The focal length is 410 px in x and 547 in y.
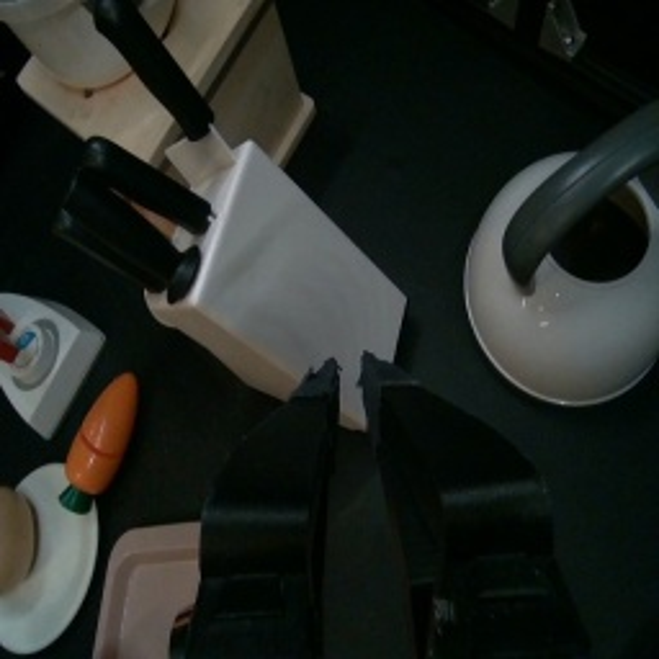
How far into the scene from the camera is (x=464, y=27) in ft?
1.186

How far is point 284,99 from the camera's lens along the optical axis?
34.5 centimetres

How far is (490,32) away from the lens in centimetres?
34.7

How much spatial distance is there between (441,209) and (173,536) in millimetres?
275

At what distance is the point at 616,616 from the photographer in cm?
22.1

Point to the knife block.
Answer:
(279, 279)

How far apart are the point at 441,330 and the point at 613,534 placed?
0.446ft

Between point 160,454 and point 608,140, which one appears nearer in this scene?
point 608,140

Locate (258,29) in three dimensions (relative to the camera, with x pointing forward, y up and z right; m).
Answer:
(0.295, 0.166, -0.052)

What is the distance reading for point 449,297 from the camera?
0.297m

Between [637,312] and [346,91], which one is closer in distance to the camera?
[637,312]

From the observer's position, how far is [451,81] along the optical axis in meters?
0.352

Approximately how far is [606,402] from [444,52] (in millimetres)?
259

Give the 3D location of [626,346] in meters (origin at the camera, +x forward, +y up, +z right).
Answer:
(0.228, -0.007, 0.170)

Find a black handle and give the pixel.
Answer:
[122, 220]

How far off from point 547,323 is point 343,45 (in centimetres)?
28.8

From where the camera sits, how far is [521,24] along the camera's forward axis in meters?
0.329

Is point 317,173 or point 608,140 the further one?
point 317,173

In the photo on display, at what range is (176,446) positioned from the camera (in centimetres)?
32.5
